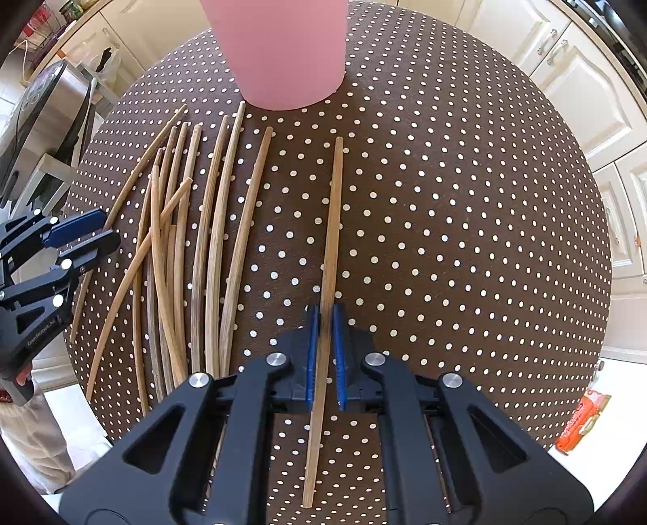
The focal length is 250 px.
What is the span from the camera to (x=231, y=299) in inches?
5.13

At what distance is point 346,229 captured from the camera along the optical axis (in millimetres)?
135

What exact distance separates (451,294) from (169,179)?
0.196m

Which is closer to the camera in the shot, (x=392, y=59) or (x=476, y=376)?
(x=476, y=376)

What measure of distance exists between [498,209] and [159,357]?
0.243 metres

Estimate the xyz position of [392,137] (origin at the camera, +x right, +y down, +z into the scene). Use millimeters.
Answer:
(43, -71, 142)

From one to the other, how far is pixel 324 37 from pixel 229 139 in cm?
9.1

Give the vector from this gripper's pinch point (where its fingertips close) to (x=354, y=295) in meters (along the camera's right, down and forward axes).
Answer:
(0.015, -0.012, 0.001)

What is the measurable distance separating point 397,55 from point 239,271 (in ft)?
0.674

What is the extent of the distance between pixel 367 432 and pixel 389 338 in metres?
0.062

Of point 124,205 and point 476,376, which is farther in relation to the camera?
point 124,205

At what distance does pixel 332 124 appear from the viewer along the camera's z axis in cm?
14.6

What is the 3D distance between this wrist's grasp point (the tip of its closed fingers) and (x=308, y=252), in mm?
36

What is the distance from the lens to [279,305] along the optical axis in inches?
5.16

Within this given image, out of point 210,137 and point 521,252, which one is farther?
point 210,137

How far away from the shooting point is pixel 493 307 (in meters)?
0.124

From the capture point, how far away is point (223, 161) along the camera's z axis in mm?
147

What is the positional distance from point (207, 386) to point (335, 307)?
70 mm

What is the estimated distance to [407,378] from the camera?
0.067 metres

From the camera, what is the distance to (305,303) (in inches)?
5.14

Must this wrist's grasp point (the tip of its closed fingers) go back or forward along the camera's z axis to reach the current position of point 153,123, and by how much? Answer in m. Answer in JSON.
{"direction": "forward", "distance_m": 0.026}

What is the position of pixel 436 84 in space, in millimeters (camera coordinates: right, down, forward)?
(88, -129, 148)

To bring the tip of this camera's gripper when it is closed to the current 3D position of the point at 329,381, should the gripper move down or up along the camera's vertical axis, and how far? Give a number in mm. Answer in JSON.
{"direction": "down", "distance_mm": 37}

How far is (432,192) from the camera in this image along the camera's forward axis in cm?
13.6

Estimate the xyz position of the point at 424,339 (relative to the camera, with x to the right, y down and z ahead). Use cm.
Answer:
(5.6, 5.1, 12.4)
